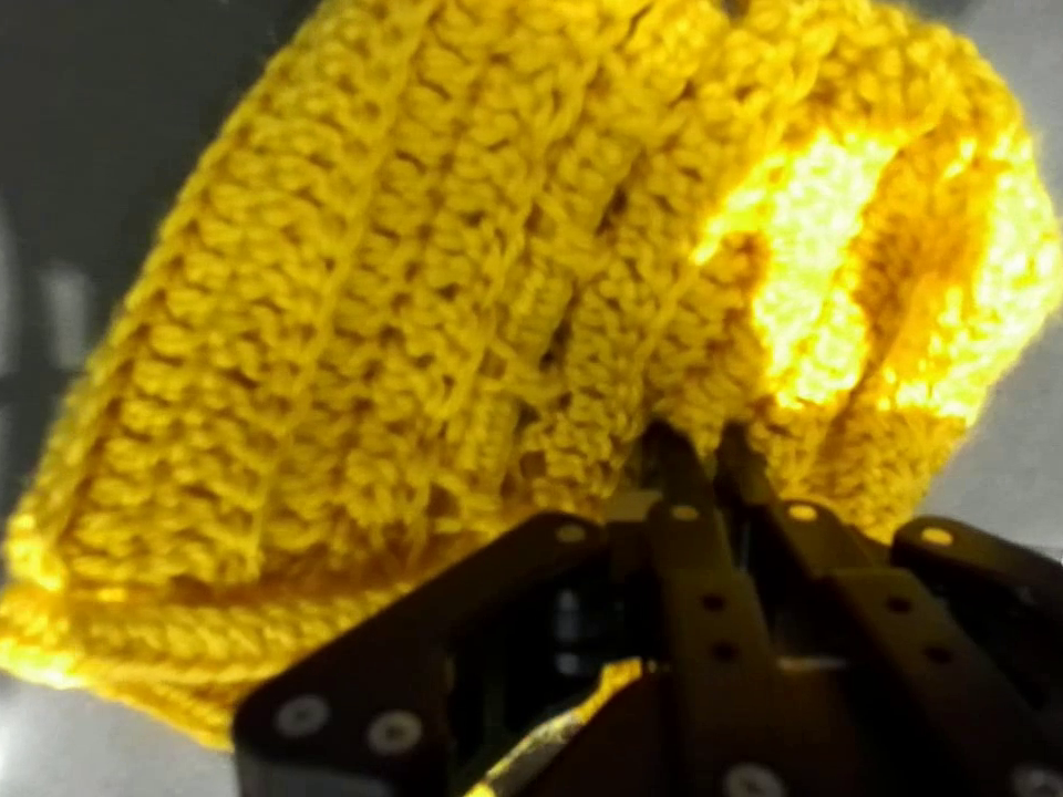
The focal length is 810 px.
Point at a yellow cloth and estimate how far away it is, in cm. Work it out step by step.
Location: (560, 219)
Edge pixels: (47, 445), (1028, 135)
Size in the image = √((1028 - 47)² + (445 - 135)²) = 1029 px
Real size ≈ 16.6 cm
Distance from the camera = focal length × real size / size in the image = 810 × 16.6 / 1029 = 13.1 cm
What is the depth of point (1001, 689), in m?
0.08
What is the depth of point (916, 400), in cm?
15.0
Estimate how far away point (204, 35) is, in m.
0.16
